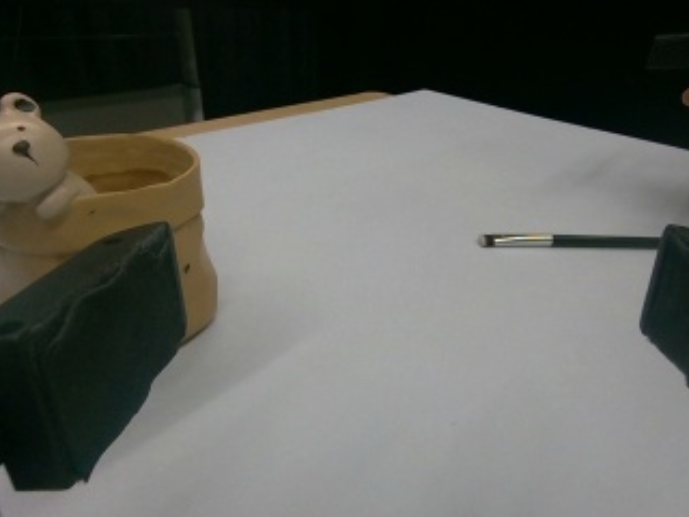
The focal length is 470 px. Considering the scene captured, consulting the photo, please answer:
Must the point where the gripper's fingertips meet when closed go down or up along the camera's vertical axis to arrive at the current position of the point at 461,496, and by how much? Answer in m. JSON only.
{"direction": "down", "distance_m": 0.072}

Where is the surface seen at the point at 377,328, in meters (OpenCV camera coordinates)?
(0.017, 0.033, 0.223)

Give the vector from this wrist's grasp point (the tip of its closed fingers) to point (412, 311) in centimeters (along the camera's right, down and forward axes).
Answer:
(1.6, 2.0, 12.5)

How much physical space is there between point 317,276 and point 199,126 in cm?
35.9

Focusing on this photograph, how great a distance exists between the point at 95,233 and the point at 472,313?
0.170 m

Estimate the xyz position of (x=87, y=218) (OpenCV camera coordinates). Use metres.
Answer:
(-0.084, -0.013, 0.158)

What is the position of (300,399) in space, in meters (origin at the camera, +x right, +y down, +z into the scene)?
(-0.017, 0.055, 0.185)

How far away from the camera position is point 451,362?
204 mm

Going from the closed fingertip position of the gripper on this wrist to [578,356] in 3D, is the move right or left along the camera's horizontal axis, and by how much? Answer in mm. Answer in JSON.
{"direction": "right", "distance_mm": 90}

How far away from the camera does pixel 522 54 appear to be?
3.443 ft

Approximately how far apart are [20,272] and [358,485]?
13.6 cm

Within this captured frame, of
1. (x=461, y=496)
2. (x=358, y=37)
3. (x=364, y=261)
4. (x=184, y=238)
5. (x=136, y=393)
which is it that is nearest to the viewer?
(x=136, y=393)

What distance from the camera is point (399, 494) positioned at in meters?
0.151

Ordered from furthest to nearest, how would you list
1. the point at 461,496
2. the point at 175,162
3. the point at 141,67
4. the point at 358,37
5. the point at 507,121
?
1. the point at 141,67
2. the point at 358,37
3. the point at 507,121
4. the point at 175,162
5. the point at 461,496

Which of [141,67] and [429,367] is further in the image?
[141,67]

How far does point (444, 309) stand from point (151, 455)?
145 millimetres

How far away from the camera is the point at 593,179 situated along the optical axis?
416 millimetres

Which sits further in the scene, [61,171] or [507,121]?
[507,121]

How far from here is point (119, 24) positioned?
5.256ft

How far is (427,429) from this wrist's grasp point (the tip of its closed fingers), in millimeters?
86

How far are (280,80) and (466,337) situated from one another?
8.006 feet

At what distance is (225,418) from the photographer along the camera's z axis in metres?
0.176

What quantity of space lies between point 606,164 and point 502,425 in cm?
38.4

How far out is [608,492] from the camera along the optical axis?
0.151 meters

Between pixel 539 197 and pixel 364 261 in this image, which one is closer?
pixel 364 261

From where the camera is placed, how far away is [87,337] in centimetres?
6.6

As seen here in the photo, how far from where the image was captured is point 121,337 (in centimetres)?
7.3
